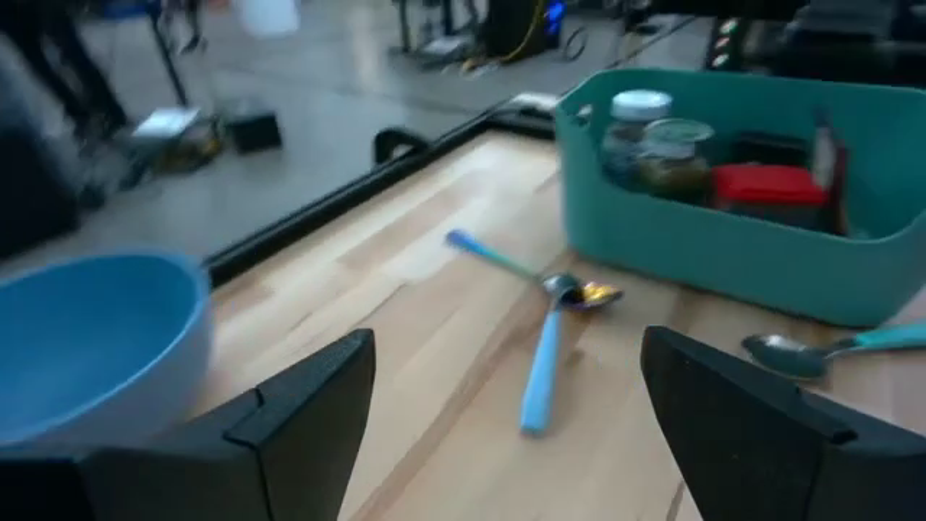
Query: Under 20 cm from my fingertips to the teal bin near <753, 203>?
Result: no
